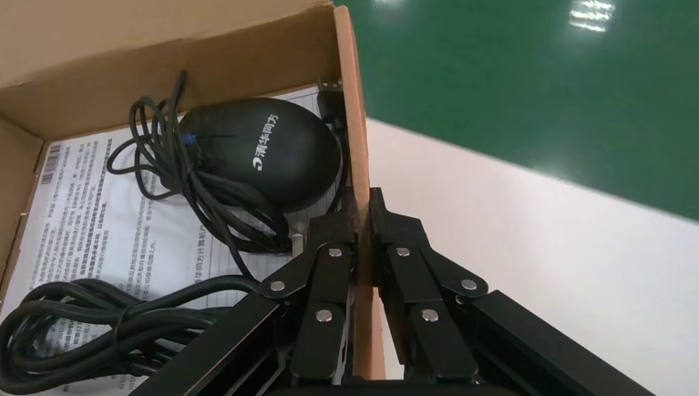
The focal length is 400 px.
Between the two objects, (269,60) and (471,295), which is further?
(269,60)

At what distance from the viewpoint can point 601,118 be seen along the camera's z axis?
323 mm

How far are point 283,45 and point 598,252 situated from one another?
0.262 m

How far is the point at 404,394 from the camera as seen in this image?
66mm

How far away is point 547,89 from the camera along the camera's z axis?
33.8 cm

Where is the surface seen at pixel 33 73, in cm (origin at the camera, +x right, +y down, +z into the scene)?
(-17.8, -7.0, 21.7)

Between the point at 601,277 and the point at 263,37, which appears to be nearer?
the point at 263,37

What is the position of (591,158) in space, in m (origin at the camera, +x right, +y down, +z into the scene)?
(0.190, -0.031, 0.314)

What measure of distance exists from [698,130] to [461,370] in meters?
0.349

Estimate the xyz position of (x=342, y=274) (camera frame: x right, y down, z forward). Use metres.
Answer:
(-0.002, 0.020, 0.105)

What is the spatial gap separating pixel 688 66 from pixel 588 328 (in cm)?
22.8

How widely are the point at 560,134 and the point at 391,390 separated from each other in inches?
12.47

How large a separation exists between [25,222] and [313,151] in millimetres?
205

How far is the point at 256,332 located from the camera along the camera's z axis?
0.283 ft

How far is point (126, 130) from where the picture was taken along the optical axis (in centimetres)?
25.4

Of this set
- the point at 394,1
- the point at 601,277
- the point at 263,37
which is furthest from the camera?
the point at 394,1

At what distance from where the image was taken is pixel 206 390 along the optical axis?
7.3 centimetres

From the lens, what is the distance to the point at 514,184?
319mm

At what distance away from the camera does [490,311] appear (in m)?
0.091

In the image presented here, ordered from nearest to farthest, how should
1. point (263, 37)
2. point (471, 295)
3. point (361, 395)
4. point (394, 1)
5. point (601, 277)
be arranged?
1. point (361, 395)
2. point (471, 295)
3. point (263, 37)
4. point (601, 277)
5. point (394, 1)

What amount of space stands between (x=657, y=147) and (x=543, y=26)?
13.9cm

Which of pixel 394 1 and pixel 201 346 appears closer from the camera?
pixel 201 346

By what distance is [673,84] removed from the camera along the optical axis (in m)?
0.320
